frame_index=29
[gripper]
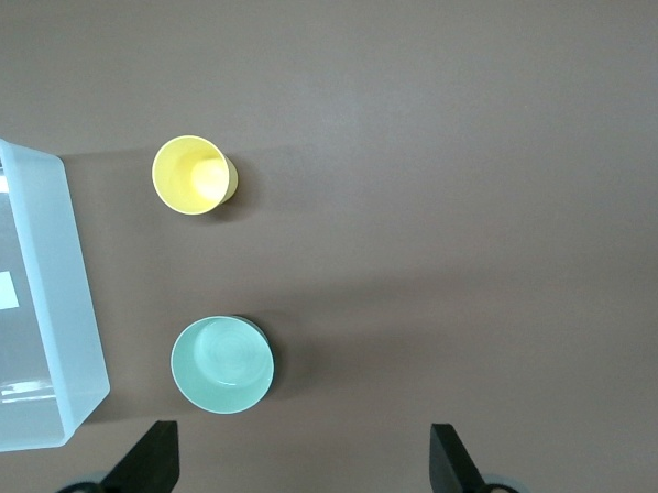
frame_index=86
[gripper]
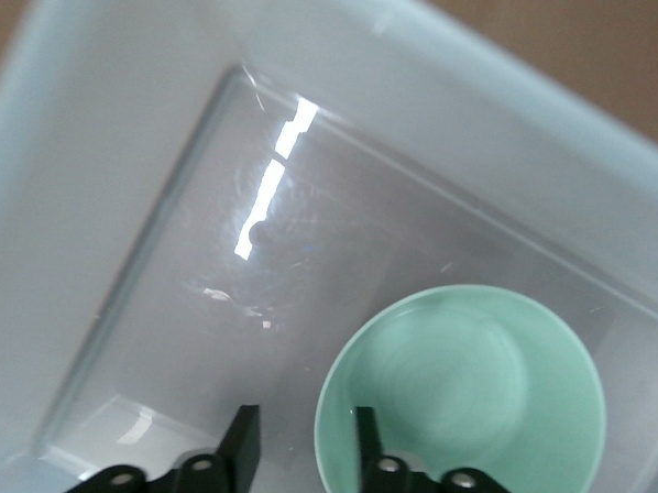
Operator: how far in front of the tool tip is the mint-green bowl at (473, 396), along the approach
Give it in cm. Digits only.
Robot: 4.7
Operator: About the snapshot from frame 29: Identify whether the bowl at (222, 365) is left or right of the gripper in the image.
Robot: left
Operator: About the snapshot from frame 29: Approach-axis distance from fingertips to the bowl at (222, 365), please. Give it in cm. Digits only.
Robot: 36.6
